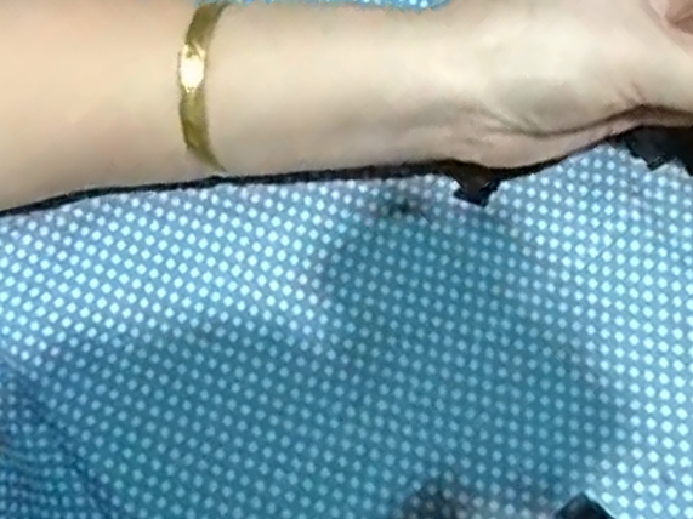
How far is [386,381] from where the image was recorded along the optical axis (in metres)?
0.32

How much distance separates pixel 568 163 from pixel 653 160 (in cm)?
3.1

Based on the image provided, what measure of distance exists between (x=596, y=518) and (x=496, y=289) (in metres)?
0.08

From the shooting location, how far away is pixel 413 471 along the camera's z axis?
0.31 meters

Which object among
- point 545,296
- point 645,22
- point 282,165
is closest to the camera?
point 645,22

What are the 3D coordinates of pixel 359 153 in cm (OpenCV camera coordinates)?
(0.4, -3.2, 27.7)

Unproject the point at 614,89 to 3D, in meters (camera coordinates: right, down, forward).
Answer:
(0.071, -0.045, 0.241)

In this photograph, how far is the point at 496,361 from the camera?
1.050 feet

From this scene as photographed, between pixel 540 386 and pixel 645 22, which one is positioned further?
pixel 540 386

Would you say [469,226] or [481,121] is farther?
[469,226]

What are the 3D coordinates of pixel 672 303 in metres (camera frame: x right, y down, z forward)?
(0.113, 0.015, 0.318)

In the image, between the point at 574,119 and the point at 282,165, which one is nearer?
the point at 574,119

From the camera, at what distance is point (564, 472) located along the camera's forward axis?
1.009 feet

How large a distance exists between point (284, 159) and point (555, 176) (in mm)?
104

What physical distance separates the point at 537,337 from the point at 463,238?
0.04 m

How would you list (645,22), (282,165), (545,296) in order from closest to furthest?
(645,22)
(282,165)
(545,296)

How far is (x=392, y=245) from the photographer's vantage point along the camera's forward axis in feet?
1.09

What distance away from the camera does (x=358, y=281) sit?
330 millimetres

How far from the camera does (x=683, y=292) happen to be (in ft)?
1.05

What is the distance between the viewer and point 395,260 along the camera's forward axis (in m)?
0.33

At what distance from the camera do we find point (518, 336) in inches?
12.65

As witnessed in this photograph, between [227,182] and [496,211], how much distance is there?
0.10 metres

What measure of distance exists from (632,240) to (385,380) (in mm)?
100
